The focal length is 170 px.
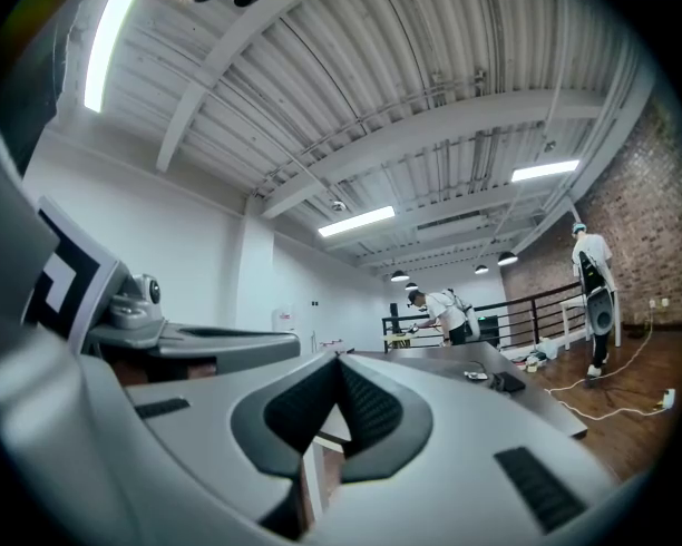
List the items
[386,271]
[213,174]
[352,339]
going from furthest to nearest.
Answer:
[386,271] → [352,339] → [213,174]

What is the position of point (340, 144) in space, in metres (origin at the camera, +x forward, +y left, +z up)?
(1.717, -0.001, 1.565)

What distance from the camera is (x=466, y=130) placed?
112.3 centimetres

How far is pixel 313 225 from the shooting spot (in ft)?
11.597

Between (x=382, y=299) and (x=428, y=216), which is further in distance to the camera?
(x=382, y=299)

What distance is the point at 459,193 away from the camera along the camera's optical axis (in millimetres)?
2612

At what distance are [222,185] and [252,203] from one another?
551 mm

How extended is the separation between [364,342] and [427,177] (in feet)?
15.259

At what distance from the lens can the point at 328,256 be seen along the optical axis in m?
4.232

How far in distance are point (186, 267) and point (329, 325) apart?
3018 mm

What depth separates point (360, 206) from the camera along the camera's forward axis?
2991 mm

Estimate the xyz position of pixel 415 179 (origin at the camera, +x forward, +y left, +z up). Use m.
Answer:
(2.319, -1.188, 1.471)

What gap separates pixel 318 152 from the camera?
1.800 meters

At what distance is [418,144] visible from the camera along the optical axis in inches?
53.59

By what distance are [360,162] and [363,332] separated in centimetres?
467.0

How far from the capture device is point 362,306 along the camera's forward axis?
531.2cm

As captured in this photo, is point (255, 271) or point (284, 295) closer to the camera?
point (255, 271)

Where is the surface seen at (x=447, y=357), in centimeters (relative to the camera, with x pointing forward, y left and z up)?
(101.2, -75.6, -60.2)

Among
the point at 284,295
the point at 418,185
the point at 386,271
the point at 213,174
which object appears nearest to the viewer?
the point at 213,174

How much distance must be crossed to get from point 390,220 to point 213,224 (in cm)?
320.1

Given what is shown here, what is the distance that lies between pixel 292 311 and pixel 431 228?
10.539 ft

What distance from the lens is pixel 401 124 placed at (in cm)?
135.8
